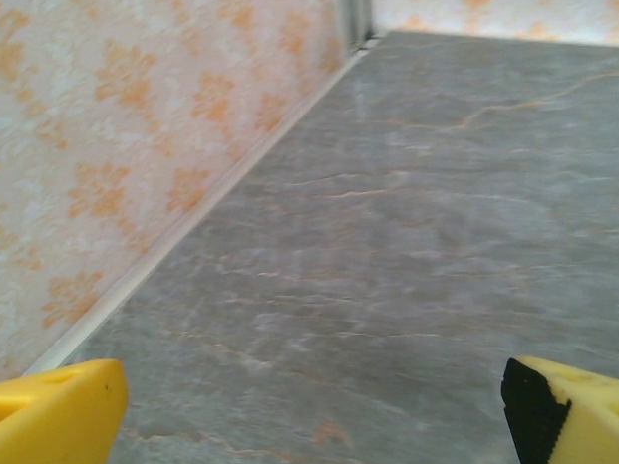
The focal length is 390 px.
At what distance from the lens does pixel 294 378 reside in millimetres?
218

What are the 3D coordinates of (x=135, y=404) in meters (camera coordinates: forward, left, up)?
(0.223, 0.101, -0.101)

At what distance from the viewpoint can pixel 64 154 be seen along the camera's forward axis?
0.919 feet

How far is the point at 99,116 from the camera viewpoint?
0.293 m

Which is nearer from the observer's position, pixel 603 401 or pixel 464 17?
pixel 603 401

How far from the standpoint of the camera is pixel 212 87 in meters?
0.376

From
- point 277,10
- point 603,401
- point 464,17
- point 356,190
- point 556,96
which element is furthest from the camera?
point 464,17

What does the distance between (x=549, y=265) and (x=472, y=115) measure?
0.164 metres

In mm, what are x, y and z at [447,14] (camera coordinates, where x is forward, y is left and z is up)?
(477, -167, 264)

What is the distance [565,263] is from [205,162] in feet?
1.046

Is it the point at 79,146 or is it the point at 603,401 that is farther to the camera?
the point at 79,146

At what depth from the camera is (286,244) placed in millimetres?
284

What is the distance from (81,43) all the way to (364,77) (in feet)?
0.878

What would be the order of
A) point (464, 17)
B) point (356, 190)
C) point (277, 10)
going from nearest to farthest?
1. point (356, 190)
2. point (277, 10)
3. point (464, 17)

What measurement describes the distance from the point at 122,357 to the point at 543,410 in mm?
240

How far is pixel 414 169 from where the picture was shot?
312mm

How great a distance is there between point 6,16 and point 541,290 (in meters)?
0.354

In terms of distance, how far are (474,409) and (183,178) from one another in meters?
0.310

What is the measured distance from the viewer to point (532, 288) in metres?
0.229

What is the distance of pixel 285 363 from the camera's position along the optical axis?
22.5cm

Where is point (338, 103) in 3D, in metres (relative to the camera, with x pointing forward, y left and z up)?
(0.396, -0.029, 0.130)

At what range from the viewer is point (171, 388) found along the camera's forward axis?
22.6cm

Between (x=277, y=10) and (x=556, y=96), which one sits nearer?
(x=556, y=96)
